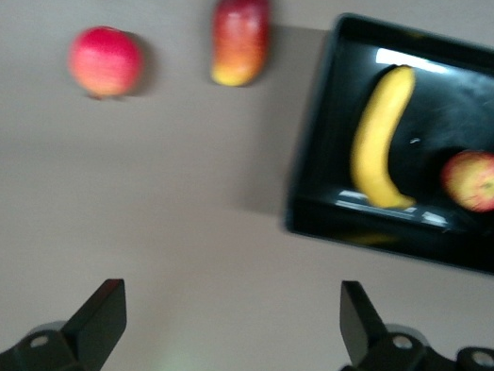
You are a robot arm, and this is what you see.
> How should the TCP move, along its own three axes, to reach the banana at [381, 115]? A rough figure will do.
The gripper should go 16 centimeters to the right, 9 centimeters up and 28 centimeters forward.
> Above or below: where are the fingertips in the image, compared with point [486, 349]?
In the image, the fingertips are above point [486, 349].
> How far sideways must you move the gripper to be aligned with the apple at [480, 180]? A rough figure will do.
Something like 27 centimeters to the right.
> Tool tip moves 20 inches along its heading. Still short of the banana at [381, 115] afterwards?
no
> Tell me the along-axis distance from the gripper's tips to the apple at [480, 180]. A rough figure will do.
27 centimeters in the pointing direction.
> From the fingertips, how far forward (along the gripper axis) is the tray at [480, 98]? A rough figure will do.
31 centimeters in the pointing direction.
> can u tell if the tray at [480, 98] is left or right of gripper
Hmm, right.
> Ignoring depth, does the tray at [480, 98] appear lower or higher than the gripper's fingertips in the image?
In the image, the tray at [480, 98] appears higher than the gripper's fingertips.
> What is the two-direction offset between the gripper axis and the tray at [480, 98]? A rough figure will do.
To center the tray at [480, 98] on the tool axis, the gripper moves 30 centimeters to the right and 12 centimeters up.
